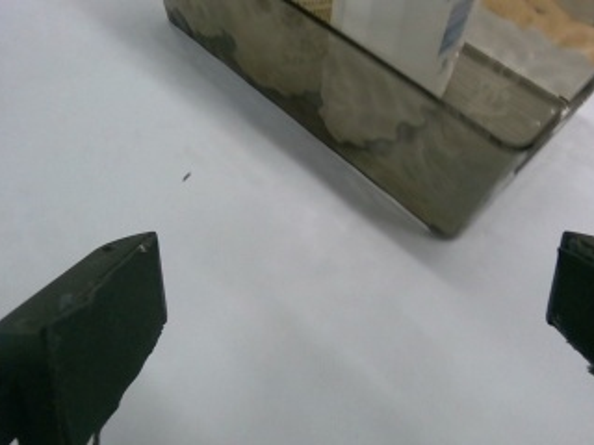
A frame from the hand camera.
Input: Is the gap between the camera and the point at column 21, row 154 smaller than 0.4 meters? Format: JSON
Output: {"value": true}
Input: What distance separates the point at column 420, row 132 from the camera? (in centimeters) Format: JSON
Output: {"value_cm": 17.1}
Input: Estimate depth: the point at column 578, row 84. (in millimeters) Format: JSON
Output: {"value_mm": 248}
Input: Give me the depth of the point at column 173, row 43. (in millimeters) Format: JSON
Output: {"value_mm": 286}
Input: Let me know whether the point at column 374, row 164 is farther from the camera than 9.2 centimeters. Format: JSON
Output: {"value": true}
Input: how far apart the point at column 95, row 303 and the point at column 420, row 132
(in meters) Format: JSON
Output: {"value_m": 0.144}
